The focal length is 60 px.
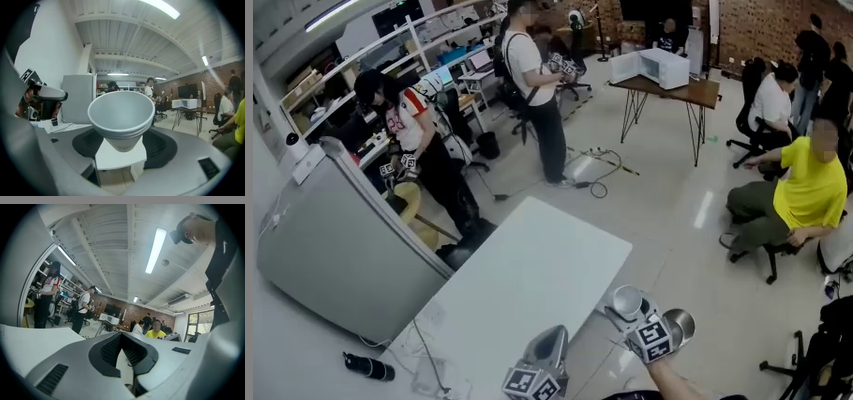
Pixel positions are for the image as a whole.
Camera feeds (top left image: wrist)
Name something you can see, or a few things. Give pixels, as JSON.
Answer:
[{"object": "cups", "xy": [121, 112]}]

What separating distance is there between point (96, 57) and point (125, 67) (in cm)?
173.4

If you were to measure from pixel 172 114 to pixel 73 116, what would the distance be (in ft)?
14.081

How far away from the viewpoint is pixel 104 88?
3.424 m

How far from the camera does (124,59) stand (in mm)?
2128

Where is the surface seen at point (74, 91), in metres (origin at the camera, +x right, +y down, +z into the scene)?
(-0.704, -0.076, 0.697)

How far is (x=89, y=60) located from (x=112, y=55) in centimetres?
101.7

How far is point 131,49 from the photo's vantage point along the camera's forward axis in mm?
1772

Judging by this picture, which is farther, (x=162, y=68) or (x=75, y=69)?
(x=162, y=68)

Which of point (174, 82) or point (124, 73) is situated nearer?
point (124, 73)

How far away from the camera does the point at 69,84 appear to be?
665 millimetres

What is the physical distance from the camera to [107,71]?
137.30 inches

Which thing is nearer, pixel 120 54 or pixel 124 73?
pixel 120 54

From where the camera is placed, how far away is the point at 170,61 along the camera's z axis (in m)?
2.178

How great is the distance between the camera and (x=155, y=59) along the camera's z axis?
7.501ft

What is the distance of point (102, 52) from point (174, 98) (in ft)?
17.207

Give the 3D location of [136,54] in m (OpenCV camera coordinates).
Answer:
(0.570, -1.756, 2.088)

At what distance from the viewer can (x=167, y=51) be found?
162.2cm
